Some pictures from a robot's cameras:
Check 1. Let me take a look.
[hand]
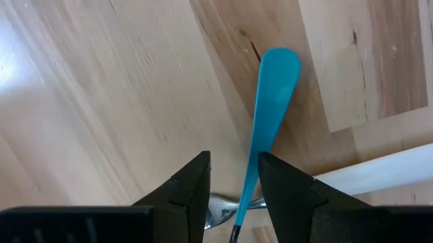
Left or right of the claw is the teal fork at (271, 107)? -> right
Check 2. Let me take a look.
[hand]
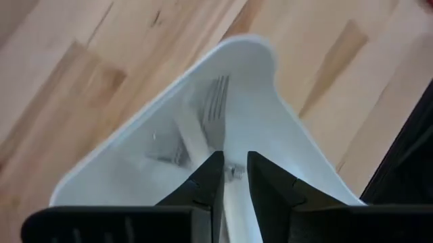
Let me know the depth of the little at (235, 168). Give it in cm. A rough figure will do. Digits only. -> 19
